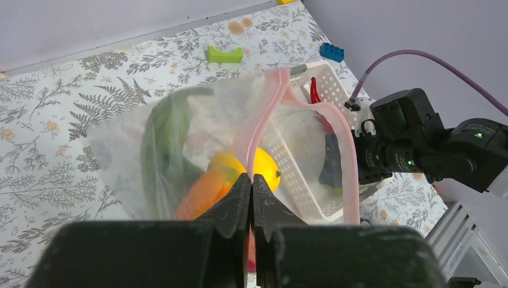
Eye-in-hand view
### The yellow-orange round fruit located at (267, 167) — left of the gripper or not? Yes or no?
no

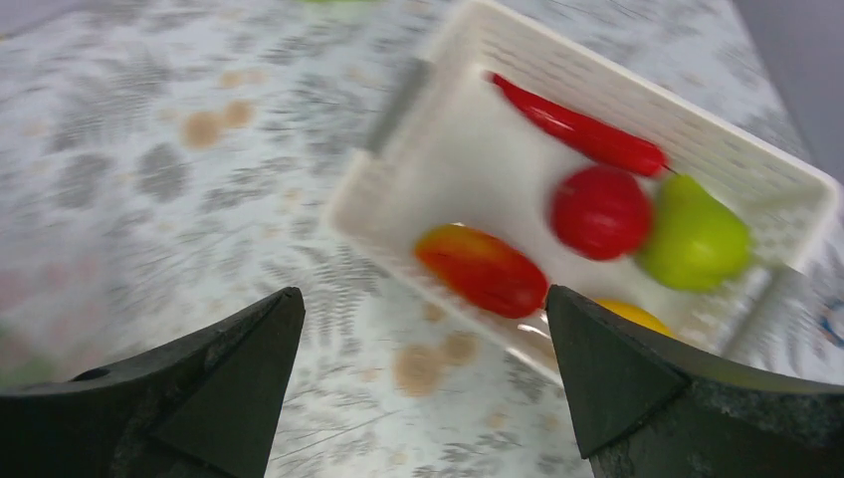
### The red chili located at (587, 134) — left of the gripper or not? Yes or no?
no

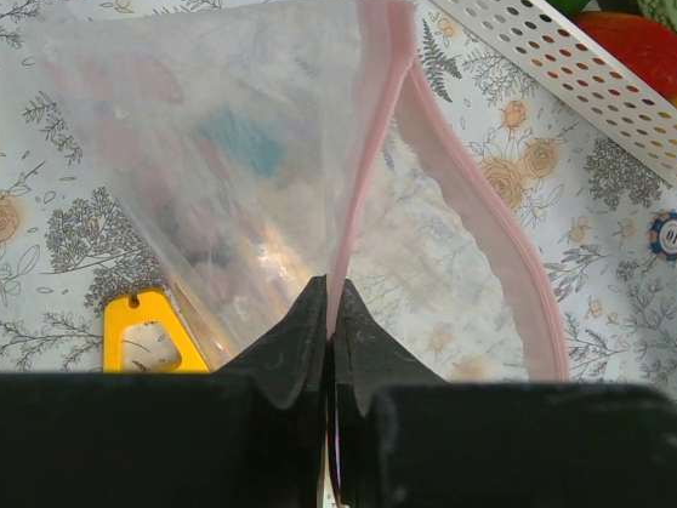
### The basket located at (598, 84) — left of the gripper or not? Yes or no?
no

